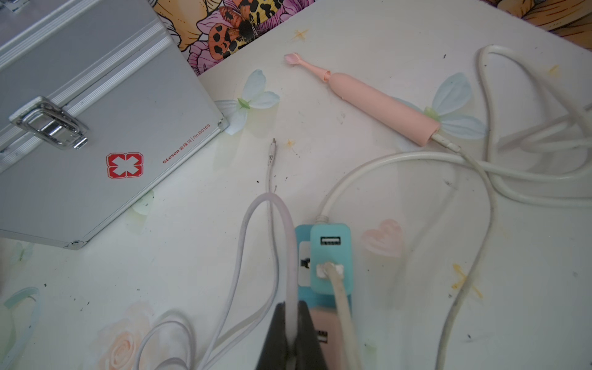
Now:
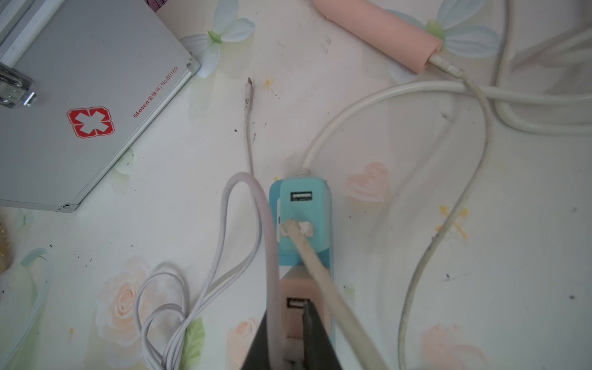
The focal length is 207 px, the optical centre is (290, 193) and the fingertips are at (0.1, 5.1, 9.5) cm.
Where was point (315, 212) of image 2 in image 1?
[343, 257]
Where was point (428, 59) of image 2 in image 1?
[431, 136]
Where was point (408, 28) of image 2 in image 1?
[412, 111]
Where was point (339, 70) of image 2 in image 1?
[353, 138]
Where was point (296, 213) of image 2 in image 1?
[326, 256]
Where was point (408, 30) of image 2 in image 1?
[412, 112]
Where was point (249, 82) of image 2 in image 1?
[274, 142]
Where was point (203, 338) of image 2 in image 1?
out of view
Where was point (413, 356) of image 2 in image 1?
out of view
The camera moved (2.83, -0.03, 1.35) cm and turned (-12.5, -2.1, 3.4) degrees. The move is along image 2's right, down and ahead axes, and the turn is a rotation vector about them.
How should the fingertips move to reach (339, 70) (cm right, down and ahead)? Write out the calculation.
In image 1: (353, 138)
Lens distortion: small
Corrected for the turn = (353, 138) rotated by (12.5, 2.1, -3.4) degrees = (362, 80)
Disparity in x = 362 - 339 = 23 px
Pixels from centre = 362 - 290 = 72 px
Depth = (focal length * move right - pixels from centre * move ahead) / disparity = (207 * 2.83 - 72 * 1.35) / 23 = (585.81 - 97.2) / 23 = 488.61 / 23 = 21.2 cm
Right of the camera: about 5.1 cm
Down from the camera: about -11.7 cm
From the fingertips = (right, down, depth) - fingertips = (5.1, -11.7, 21.2) - (0.1, 5.1, 9.5) = (5.0, -16.8, 11.7) cm
Is that point where the fingertips would close? no
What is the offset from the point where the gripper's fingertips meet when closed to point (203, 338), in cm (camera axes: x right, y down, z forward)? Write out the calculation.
In image 1: out of view, so can't triangulate
Depth: about 20.4 cm
Right of the camera: about -8.6 cm
Down from the camera: about 13.3 cm
From the fingertips = (right, down, depth) - fingertips = (-8.6, 13.3, 20.4) - (0.1, 5.1, 9.5) = (-8.7, 8.2, 10.9) cm
Is that point where the fingertips would close? no
